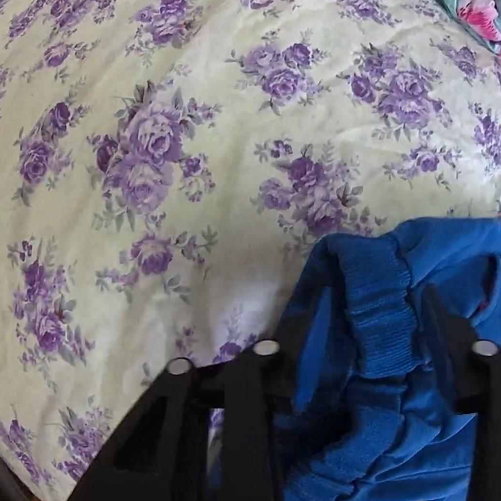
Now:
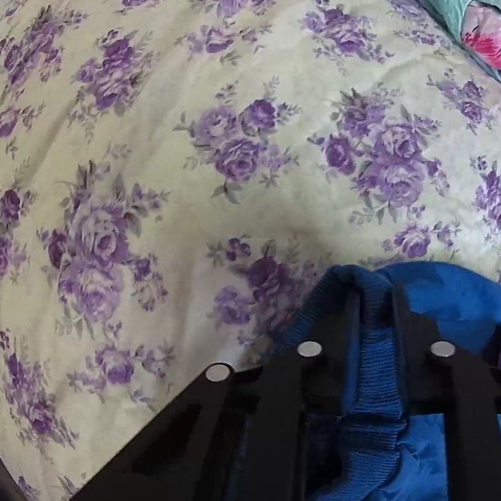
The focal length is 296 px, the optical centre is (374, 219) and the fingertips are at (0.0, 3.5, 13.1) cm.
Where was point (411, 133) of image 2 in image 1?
[418, 78]
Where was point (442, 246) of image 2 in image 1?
[448, 166]
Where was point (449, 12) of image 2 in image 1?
out of view
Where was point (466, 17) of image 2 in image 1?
out of view
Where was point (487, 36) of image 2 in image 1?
[479, 10]
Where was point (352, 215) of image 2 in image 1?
[374, 131]
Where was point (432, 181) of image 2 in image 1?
[438, 115]
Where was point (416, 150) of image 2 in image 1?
[423, 90]
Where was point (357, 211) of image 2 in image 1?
[378, 129]
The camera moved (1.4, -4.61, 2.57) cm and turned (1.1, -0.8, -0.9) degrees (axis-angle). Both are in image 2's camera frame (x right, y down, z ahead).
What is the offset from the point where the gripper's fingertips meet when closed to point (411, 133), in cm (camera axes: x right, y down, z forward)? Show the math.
In image 1: (418, 78)
Lens distortion: too large to triangulate
Estimated depth ≈ 17.1 cm
Right of the camera = (x − centre x) × depth ÷ focal length = (411 − 374) × 17.1 ÷ 296 = 2.1 cm
Down from the camera = (y − centre y) × depth ÷ focal length = (133 − 219) × 17.1 ÷ 296 = -5.0 cm
Offset = (right, down, depth) − fingertips = (2.1, -5.0, 17.1) − (0.0, 3.5, 13.1) = (2.1, -8.5, 4.0) cm
Is that point where the fingertips would close? no
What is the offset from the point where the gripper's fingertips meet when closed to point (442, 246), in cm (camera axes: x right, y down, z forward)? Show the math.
In image 1: (448, 166)
Lens distortion: small
Without the rotation = (448, 166) rotated by (-1.1, 0.8, 0.9) degrees = (453, 173)
Disparity in y = 173 − 246 = -73 px
Pixels from centre = 173 − 219 = -46 px
Depth = (focal length × move down − pixels from centre × move ahead) ÷ disparity = (296 × (-4.61) − (-46) × 2.57) ÷ (-73) = (-1364.56 − (-118.22)) ÷ (-73) = -1246.34 ÷ (-73) = 17.1 cm
Right of the camera = (x − centre x) × depth ÷ focal length = (442 − 374) × 17.1 ÷ 296 = 3.9 cm
Down from the camera = (y − centre y) × depth ÷ focal length = (246 − 219) × 17.1 ÷ 296 = 1.6 cm
Offset = (right, down, depth) − fingertips = (3.9, 1.6, 17.1) − (0.0, 3.5, 13.1) = (3.9, -1.9, 4.0) cm
Is that point where the fingertips would close? no
